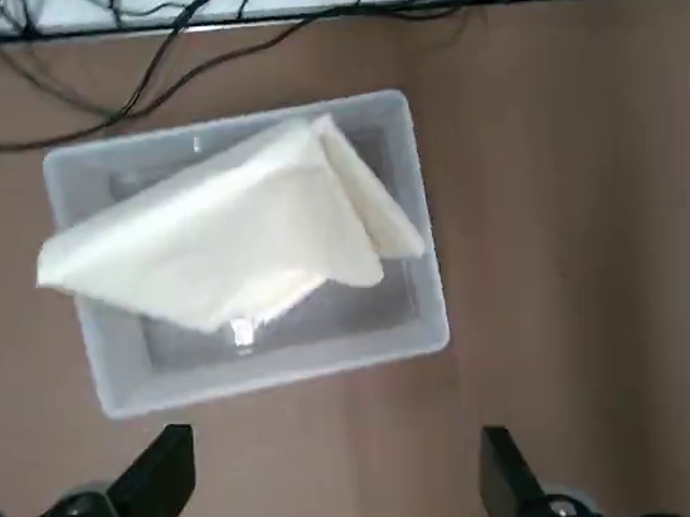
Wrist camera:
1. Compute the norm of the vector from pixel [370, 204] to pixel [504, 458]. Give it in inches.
12.9 inches.
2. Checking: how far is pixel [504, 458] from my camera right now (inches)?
4.5 inches.
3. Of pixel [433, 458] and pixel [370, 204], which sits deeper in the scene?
Pixel [433, 458].
